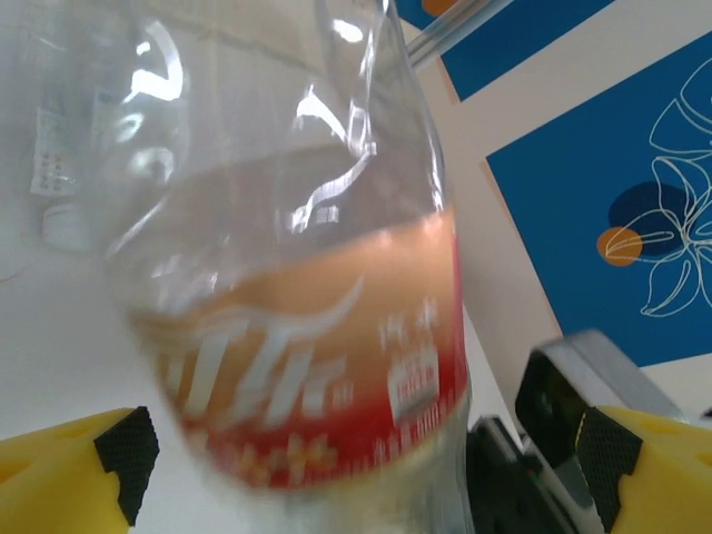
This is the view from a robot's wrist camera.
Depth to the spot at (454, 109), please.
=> roughly 79.7 centimeters
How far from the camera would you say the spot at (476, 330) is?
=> roughly 82.3 centimeters
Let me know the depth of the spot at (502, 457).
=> roughly 17.8 centimeters
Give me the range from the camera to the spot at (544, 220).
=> roughly 73.2 centimeters
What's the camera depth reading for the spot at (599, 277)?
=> roughly 69.4 centimeters
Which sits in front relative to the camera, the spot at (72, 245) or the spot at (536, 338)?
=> the spot at (72, 245)
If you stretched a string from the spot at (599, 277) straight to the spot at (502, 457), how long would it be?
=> roughly 61.5 centimeters
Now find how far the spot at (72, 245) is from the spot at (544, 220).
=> roughly 66.9 centimeters
